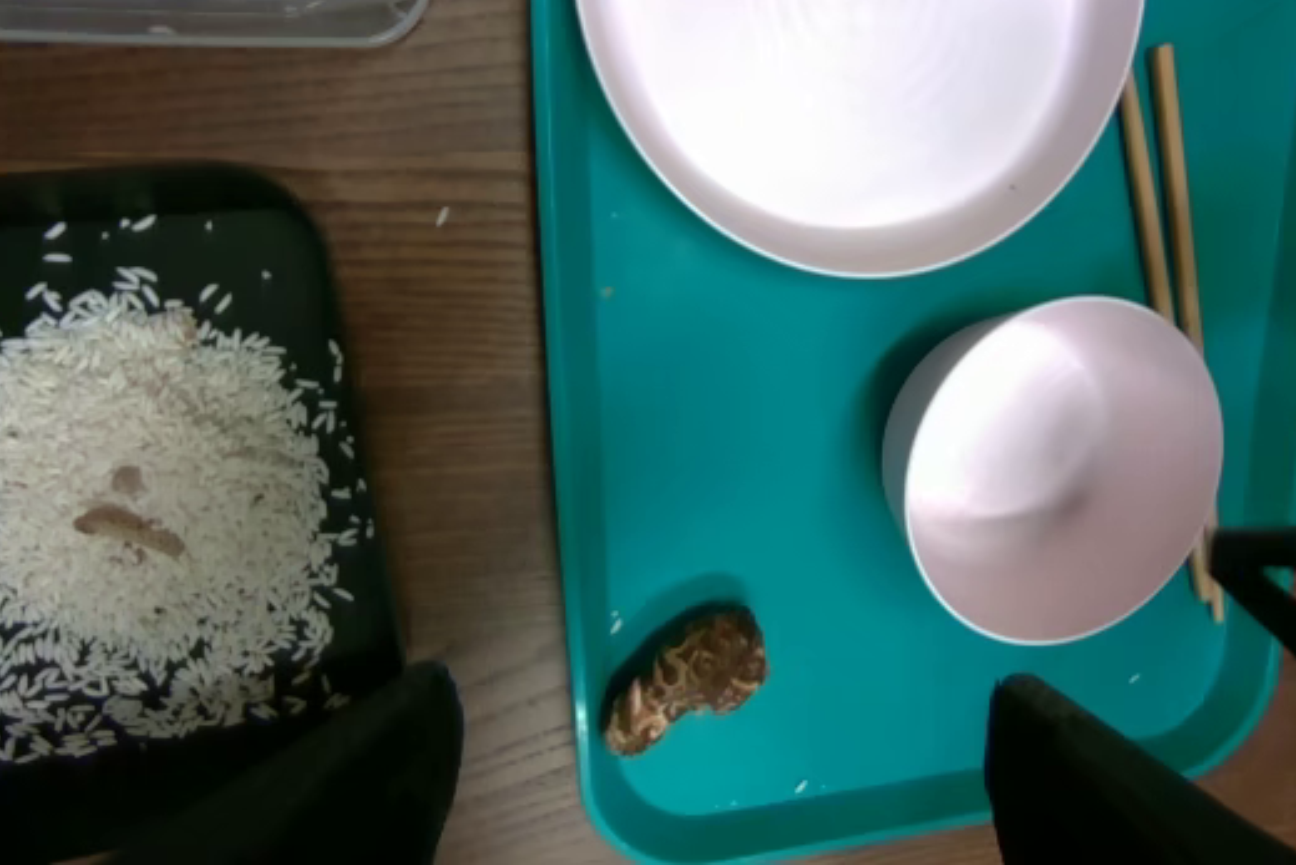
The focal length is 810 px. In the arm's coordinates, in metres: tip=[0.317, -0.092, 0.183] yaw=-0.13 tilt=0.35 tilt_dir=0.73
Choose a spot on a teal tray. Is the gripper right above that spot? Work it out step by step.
Teal tray: at (733, 362)
Where the gripper would land: (595, 412)
Offset right in the picture ≈ 0.049 m
Offset up in the picture ≈ 0.016 m
Picture right, in the arm's axes = (cos(yaw), sin(yaw)) = (cos(-0.13), sin(-0.13)) = (0.992, -0.130)
Picture up, in the arm's axes = (-sin(yaw), cos(yaw)) = (0.130, 0.992)
Move = offset right × picture right + offset up × picture up = 0.049 × (0.992, -0.130) + 0.016 × (0.130, 0.992) = (0.051, 0.010) m
New position = tip + move = (0.317, -0.092) + (0.051, 0.010) = (0.368, -0.082) m
Distance to move = √(0.051² + 0.010²) = 0.052 m
Lined up (within 0.02 m)? 0.052 ≥ 0.02, so no
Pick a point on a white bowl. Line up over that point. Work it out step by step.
White bowl: at (1055, 427)
Where the gripper would land: (595, 412)
Offset right in the picture ≈ 0.181 m
Offset up in the picture ≈ -0.013 m
Picture right, in the arm's axes = (cos(yaw), sin(yaw)) = (cos(-0.13), sin(-0.13)) = (0.992, -0.130)
Picture up, in the arm's axes = (-sin(yaw), cos(yaw)) = (0.130, 0.992)
Move = offset right × picture right + offset up × picture up = 0.181 × (0.992, -0.130) + (-0.013) × (0.130, 0.992) = (0.178, -0.036) m
New position = tip + move = (0.317, -0.092) + (0.178, -0.036) = (0.495, -0.128) m
Distance to move = √(0.178² + (-0.036)²) = 0.182 m
Lined up before the move (within 0.02 m)? 0.182 ≥ 0.02, so no
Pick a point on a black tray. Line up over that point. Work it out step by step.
Black tray: at (58, 806)
Where the gripper would land: (595, 412)
Offset right in the picture ≈ -0.173 m
Offset up in the picture ≈ -0.122 m
Picture right, in the arm's axes = (cos(yaw), sin(yaw)) = (cos(-0.13), sin(-0.13)) = (0.992, -0.130)
Picture up, in the arm's axes = (-sin(yaw), cos(yaw)) = (0.130, 0.992)
Move = offset right × picture right + offset up × picture up = -0.173 × (0.992, -0.130) + (-0.122) × (0.130, 0.992) = (-0.187, -0.099) m
New position = tip + move = (0.317, -0.092) + (-0.187, -0.099) = (0.130, -0.191) m
Distance to move = √((-0.187)² + (-0.099)²) = 0.212 m
Lined up before the move (within 0.02 m)? 0.212 ≥ 0.02, so no
